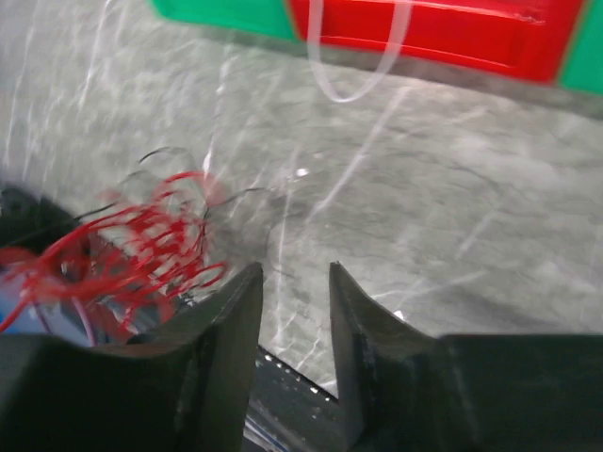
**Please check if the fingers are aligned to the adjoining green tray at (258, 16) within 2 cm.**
no

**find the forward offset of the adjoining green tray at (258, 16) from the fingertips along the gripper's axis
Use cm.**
approx. 12.8 cm

